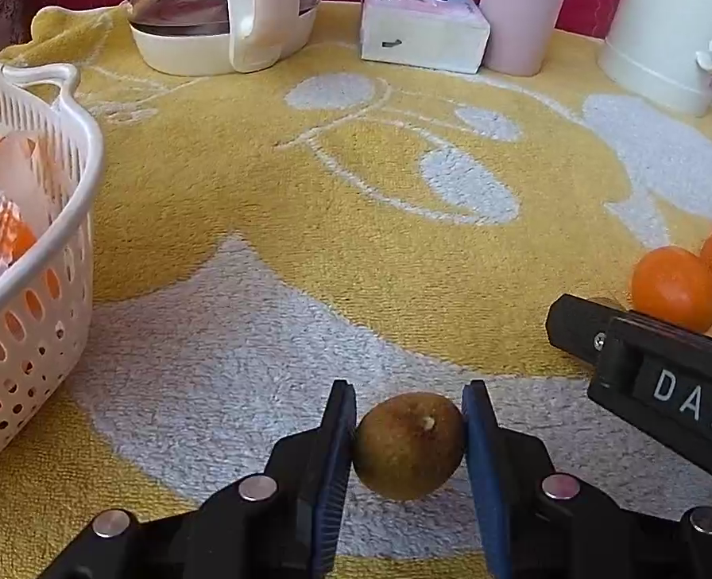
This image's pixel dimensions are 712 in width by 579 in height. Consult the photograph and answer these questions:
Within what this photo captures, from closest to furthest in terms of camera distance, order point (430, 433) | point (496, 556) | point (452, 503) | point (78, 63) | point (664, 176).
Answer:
point (496, 556) < point (430, 433) < point (452, 503) < point (664, 176) < point (78, 63)

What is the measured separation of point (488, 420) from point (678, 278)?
117 millimetres

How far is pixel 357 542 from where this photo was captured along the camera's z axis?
0.123 metres

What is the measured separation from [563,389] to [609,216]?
120 millimetres

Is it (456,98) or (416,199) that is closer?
(416,199)

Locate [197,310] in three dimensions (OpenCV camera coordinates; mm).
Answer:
(-59, 8, 174)

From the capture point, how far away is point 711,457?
0.199ft

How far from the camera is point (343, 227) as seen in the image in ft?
0.688

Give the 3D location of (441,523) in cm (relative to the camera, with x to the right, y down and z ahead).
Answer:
(2.3, 6.8, 12.8)

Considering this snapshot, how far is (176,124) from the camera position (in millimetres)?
252

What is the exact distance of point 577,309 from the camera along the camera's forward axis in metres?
0.153

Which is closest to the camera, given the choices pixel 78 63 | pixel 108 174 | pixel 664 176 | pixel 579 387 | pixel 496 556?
pixel 496 556

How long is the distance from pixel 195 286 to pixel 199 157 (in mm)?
82

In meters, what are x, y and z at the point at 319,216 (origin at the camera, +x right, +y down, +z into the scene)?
(-0.016, -0.032, 0.213)

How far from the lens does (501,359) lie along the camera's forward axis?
0.555 feet

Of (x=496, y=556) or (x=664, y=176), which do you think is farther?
(x=664, y=176)

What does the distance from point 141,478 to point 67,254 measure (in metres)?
0.069

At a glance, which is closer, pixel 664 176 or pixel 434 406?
pixel 434 406

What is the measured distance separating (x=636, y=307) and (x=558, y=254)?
0.160 ft

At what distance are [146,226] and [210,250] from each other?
0.035 meters

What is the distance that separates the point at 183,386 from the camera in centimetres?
15.2

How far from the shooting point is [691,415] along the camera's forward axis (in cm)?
6.7

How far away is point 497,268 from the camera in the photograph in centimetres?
20.0
